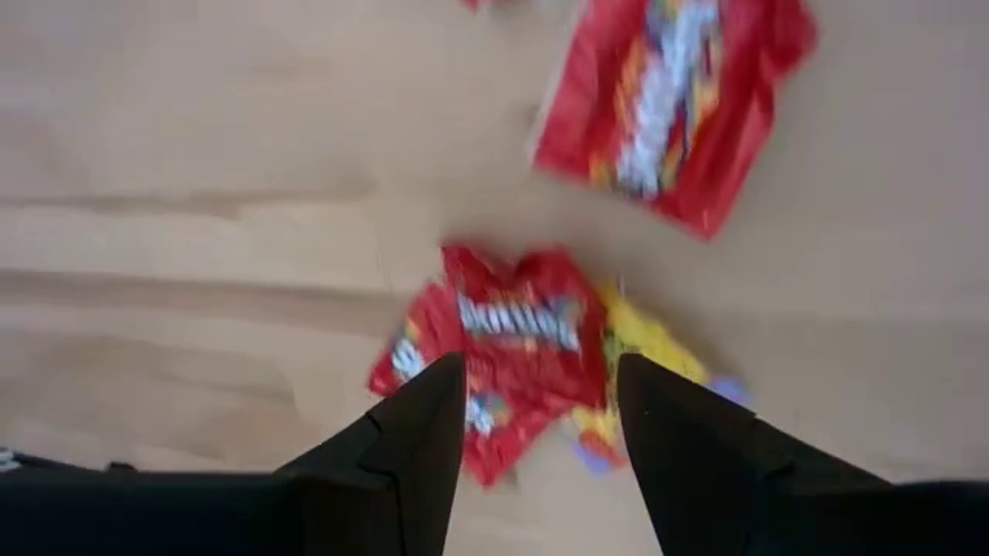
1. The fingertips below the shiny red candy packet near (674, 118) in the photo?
yes
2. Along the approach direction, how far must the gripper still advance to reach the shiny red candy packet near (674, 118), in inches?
about 2.7 in
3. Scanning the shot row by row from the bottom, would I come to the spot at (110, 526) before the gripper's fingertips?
yes
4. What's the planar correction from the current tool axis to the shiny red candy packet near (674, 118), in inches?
right: 1.8 in and up: 1.9 in
